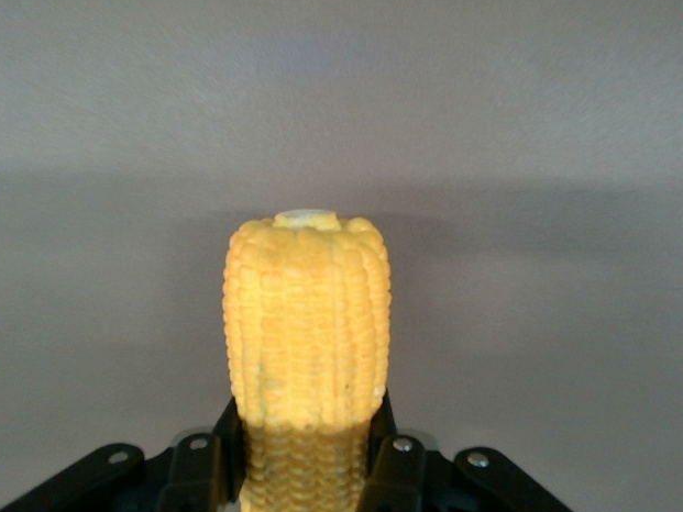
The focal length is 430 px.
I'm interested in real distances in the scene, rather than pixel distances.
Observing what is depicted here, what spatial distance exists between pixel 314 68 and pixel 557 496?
23.0 cm

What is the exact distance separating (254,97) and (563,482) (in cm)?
23.0

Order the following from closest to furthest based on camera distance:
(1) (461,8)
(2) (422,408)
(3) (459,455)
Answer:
(3) (459,455)
(1) (461,8)
(2) (422,408)

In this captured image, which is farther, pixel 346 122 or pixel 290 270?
pixel 346 122

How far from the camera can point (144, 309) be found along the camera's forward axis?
18.9 centimetres

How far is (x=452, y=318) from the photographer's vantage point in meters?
0.188

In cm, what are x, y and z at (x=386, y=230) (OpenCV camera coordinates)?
(1.9, -1.1, 17.9)

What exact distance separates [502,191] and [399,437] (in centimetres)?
10.8

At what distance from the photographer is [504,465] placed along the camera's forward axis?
0.346 feet

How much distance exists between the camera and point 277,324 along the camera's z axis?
0.374ft

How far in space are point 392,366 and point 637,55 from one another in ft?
0.524

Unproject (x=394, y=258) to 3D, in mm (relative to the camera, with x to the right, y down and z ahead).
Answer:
(23, 1, 182)

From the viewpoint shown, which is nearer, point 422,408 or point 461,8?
point 461,8

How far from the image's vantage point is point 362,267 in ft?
0.385

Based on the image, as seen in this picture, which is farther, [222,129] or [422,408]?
[422,408]

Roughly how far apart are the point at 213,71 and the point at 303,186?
5.6cm

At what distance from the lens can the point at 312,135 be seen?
171 mm

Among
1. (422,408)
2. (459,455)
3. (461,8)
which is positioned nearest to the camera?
(459,455)

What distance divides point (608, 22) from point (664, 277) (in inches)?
4.24

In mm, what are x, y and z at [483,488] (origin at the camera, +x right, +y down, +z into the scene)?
(33, 53, 97)

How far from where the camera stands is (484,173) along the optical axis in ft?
0.567

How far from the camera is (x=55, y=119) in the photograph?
0.171m

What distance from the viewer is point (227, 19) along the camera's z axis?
0.528ft
